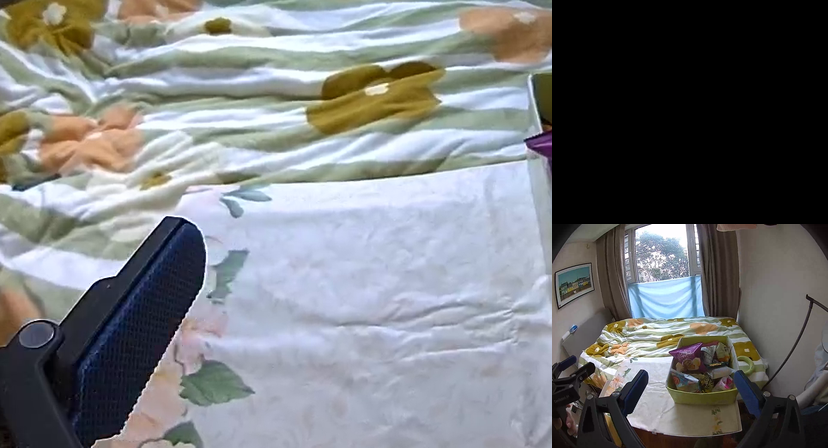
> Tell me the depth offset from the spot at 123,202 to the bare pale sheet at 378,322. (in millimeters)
About -466 mm.
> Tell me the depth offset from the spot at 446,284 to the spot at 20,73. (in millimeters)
About 644 mm.
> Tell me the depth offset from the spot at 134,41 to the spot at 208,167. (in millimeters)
About -299 mm.
